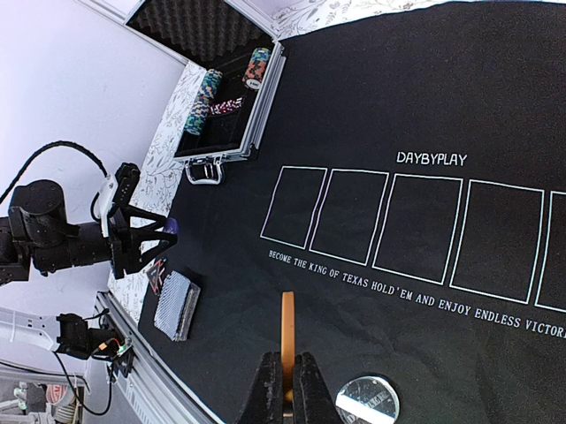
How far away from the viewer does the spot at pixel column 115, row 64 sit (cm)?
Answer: 67.2 centimeters
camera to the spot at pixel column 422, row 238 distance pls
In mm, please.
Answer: 249 millimeters
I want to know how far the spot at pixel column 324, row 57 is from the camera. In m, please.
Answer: 0.400 meters
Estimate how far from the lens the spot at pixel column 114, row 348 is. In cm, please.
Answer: 52.2 centimeters
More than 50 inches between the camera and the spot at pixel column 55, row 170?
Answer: no
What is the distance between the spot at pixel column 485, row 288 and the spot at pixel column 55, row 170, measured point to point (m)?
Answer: 0.865 meters
